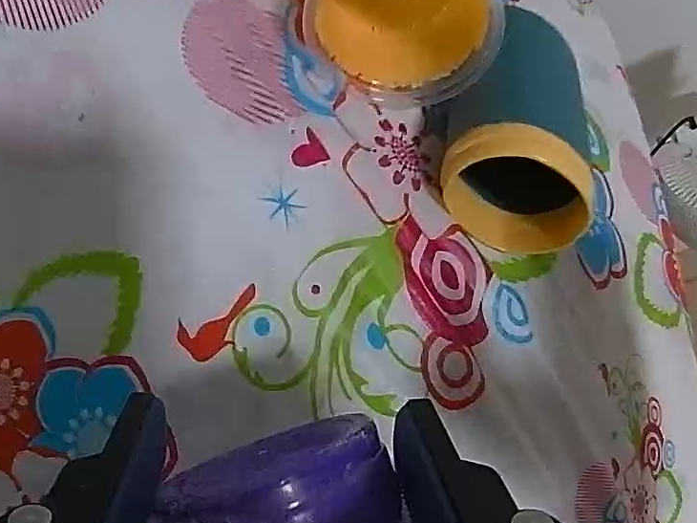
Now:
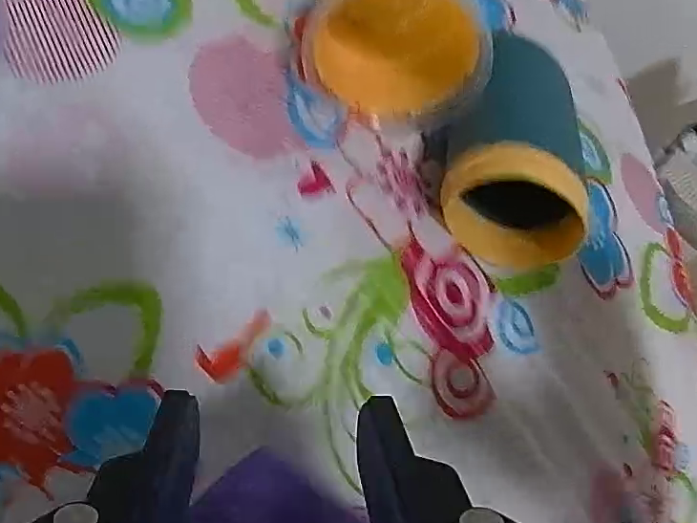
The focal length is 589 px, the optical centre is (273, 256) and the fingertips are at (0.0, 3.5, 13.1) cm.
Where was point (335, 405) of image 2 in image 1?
[322, 390]
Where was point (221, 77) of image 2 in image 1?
[215, 36]
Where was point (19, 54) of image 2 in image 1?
[1, 3]
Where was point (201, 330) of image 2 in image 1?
[183, 304]
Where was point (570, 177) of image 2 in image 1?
[577, 161]
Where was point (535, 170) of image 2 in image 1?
[541, 152]
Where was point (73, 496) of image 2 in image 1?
[42, 483]
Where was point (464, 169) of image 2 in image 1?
[467, 147]
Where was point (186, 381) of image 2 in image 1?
[164, 360]
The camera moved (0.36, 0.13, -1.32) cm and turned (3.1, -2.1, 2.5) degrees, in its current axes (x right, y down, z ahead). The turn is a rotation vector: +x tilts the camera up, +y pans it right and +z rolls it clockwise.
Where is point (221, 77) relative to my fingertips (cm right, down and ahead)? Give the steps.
Same point in image 1: (215, 36)
Lens distortion: small
With the camera's turn undone = (215, 36) rotated by (-3.1, 2.1, -2.5) degrees = (229, 74)
Parallax in x = 229 - 221 = 8 px, too small to triangulate
Estimated depth ≈ 23.2 cm
Right of the camera ≈ -2.2 cm
Down from the camera ≈ -7.3 cm
Offset = (right, down, depth) - fingertips = (-2.2, -7.3, 23.2) - (0.0, 3.5, 13.1) = (-2.2, -10.8, 10.1) cm
If I closed now, would that point be between the fingertips? no
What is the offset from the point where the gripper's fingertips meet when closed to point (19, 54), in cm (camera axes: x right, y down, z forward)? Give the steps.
Same point in image 1: (1, 3)
Lens distortion: too large to triangulate
Estimated depth ≈ 19.9 cm
Right of the camera ≈ -9.7 cm
Down from the camera ≈ -7.6 cm
Offset = (right, down, depth) - fingertips = (-9.7, -7.6, 19.9) - (0.0, 3.5, 13.1) = (-9.7, -11.1, 6.8) cm
If I closed now, would that point be between the fingertips? no
